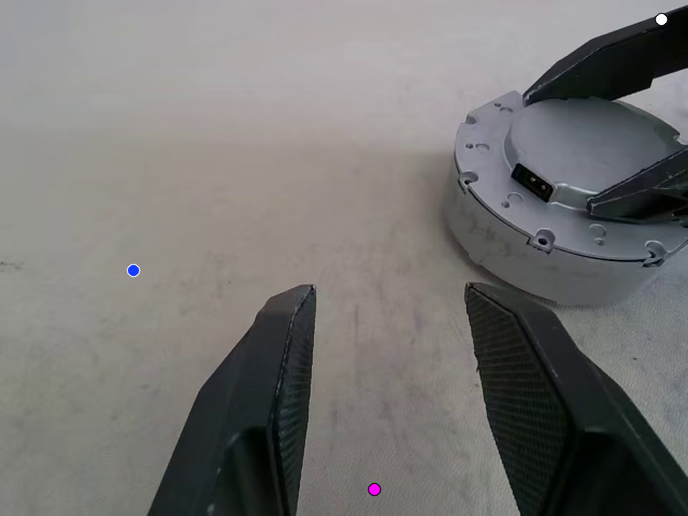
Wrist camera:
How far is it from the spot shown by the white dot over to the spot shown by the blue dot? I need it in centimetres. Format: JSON {"result_cm": 21.6}
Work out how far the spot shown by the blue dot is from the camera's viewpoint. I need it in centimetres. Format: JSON {"result_cm": 15.7}
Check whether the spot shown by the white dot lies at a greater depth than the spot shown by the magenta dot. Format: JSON {"result": true}
